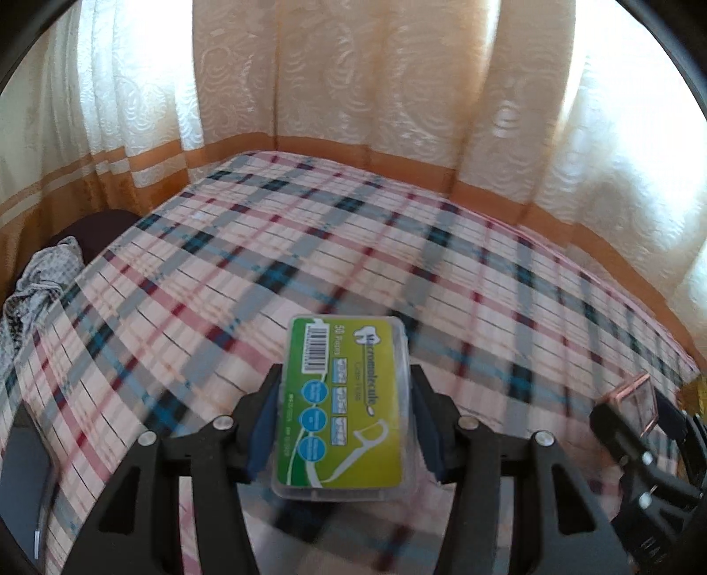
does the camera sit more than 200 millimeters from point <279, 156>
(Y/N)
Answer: Y
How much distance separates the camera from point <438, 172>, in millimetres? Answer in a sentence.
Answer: The distance between the camera and point <438, 172> comes out to 253 millimeters.
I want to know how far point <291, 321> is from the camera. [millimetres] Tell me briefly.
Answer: The depth of point <291, 321> is 119 millimeters.
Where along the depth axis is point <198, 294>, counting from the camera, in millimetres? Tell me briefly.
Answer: Along the camera's viewing axis, point <198, 294> is 155 millimeters out.
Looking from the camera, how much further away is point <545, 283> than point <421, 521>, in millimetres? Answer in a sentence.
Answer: The depth gap between point <421, 521> and the farther point <545, 283> is 108 millimeters.
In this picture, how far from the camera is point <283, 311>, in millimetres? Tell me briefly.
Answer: Point <283, 311> has a depth from the camera of 153 millimeters.
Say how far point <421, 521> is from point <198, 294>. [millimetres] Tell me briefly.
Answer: Between point <421, 521> and point <198, 294>, the distance is 177 millimeters.
